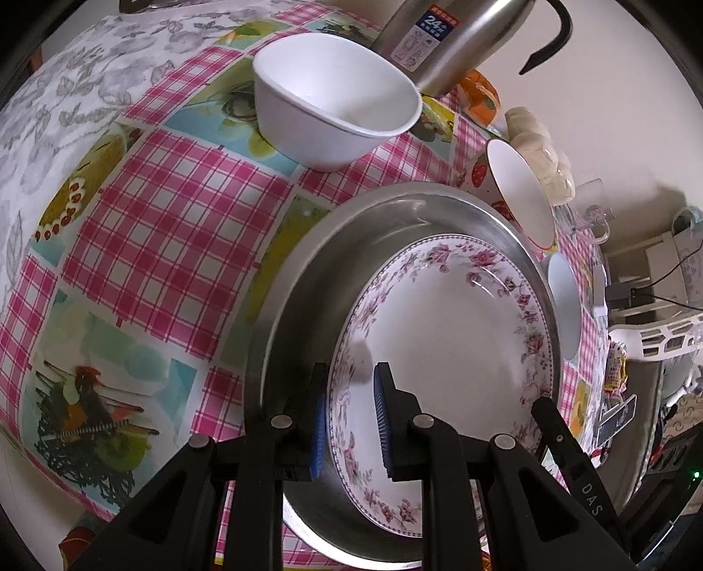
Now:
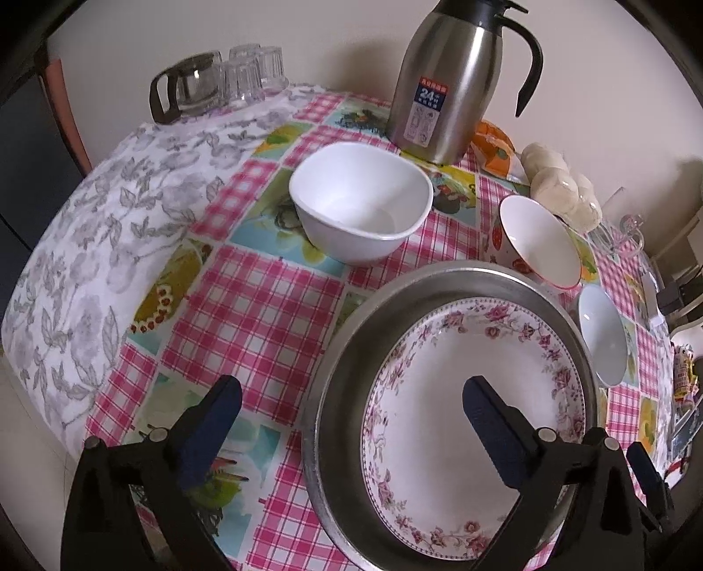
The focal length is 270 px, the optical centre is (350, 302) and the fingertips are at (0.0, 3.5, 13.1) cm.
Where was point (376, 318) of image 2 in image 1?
[347, 232]
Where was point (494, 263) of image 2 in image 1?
[479, 199]
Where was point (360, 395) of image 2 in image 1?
[320, 328]
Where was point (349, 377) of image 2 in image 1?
[303, 302]
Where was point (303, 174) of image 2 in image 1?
[272, 52]
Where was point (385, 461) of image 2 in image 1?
[349, 423]
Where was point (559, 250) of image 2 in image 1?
[538, 208]
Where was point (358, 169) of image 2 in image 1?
[339, 65]
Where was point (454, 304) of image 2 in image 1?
[445, 236]
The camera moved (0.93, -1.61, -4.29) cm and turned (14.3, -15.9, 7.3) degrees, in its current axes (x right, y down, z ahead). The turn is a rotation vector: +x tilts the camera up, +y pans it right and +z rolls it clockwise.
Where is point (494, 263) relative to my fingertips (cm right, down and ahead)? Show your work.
Match in image 1: (479, 199)
Lens distortion: too large to triangulate
Estimated depth ≈ 22.7 cm
Right of the camera ≈ 13.6 cm
Down from the camera ≈ -3.7 cm
Offset = (right, down, depth) - fingertips = (13.6, -3.7, 22.7) - (0.0, 3.5, 13.1) = (13.6, -7.2, 9.6) cm
If I closed now, would that point be between the fingertips? no
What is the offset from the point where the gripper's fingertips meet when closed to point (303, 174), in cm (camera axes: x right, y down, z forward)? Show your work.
Match in image 1: (272, 52)
Lens distortion: too large to triangulate
Estimated depth ≈ 19.9 cm
Right of the camera ≈ -3.8 cm
Down from the camera ≈ -10.4 cm
Offset = (right, down, depth) - fingertips = (-3.8, -10.4, 19.9) - (0.0, 3.5, 13.1) = (-3.8, -13.9, 6.8) cm
If I closed now, would that point be between the fingertips? no
